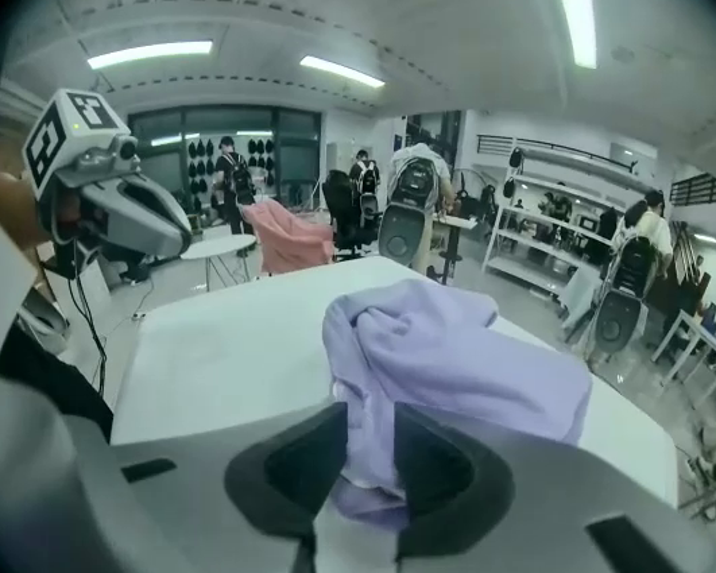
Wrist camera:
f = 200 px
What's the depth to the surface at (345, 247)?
Roughly 2.23 metres
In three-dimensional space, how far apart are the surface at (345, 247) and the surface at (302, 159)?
Roughly 2.98 metres
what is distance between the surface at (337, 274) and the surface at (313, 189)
Roughly 4.53 metres
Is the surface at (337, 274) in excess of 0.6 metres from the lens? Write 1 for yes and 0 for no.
0
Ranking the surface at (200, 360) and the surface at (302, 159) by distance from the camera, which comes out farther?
The surface at (302, 159)
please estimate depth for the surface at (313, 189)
Roughly 4.35 metres
